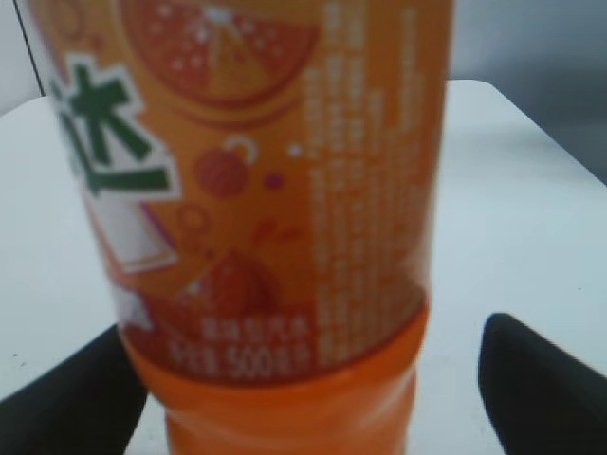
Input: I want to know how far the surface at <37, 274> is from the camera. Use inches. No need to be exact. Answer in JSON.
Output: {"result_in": 10}
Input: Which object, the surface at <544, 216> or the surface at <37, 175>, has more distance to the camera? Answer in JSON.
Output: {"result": "surface at <37, 175>"}
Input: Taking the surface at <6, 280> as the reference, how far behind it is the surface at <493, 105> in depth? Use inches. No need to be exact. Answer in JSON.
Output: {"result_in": 10}
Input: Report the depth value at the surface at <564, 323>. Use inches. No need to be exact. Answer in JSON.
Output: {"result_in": 9}
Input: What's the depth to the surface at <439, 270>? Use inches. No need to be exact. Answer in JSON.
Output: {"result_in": 10}
